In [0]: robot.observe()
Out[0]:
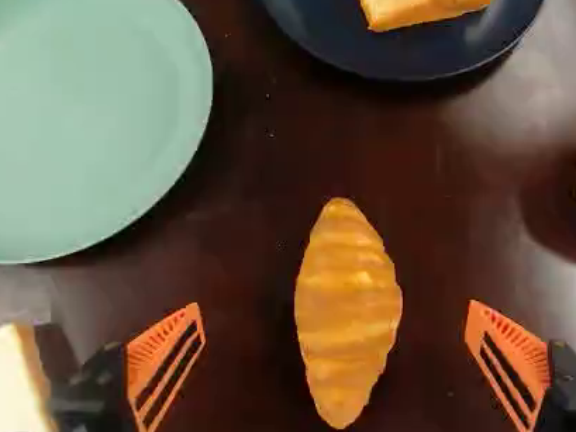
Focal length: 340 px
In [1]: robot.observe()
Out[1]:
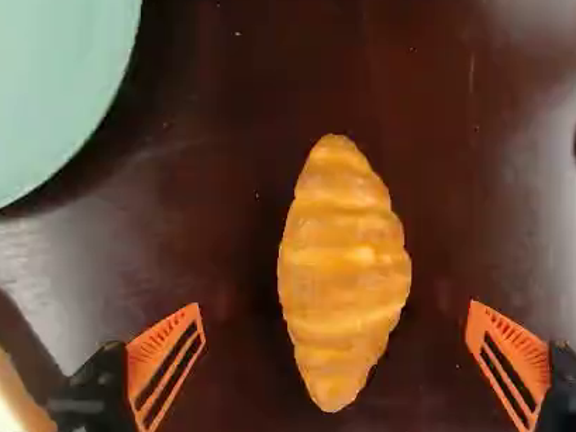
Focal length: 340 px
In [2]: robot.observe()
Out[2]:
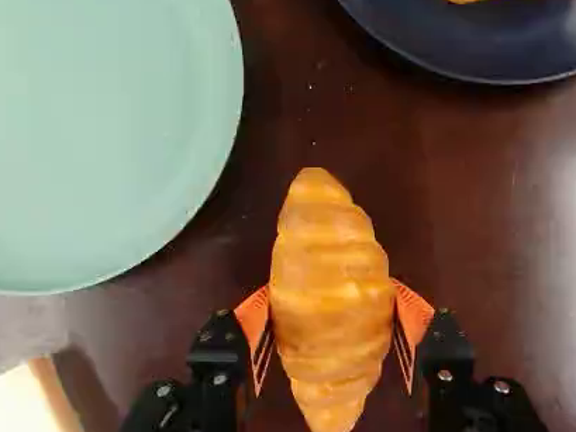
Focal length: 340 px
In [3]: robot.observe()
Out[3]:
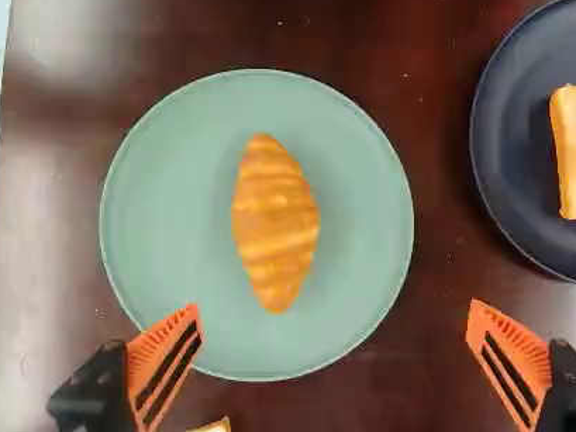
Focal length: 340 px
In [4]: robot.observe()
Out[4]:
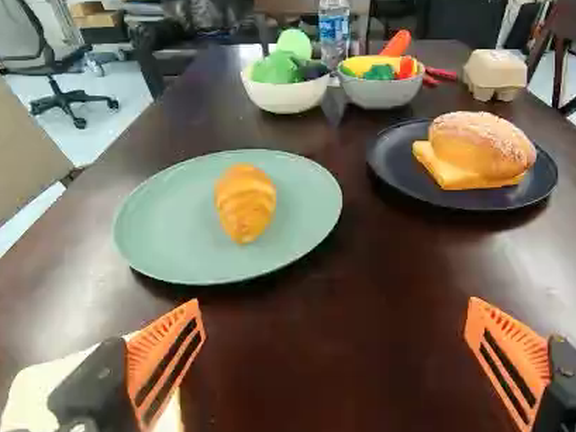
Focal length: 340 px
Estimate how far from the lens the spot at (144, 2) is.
Estimated at 3358 millimetres.
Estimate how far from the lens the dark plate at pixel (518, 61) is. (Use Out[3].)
The depth is 269 millimetres.
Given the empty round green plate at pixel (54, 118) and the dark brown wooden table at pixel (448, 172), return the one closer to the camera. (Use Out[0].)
I'd say the dark brown wooden table.
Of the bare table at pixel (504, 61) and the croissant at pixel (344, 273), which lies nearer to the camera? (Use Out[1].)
Going with the croissant.
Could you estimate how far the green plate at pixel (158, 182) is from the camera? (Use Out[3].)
Maybe 298 millimetres.
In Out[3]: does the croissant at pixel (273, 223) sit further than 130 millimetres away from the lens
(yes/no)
Yes.
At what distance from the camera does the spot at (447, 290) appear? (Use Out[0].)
That's 219 millimetres.
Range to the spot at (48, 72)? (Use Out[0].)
Roughly 303 millimetres.
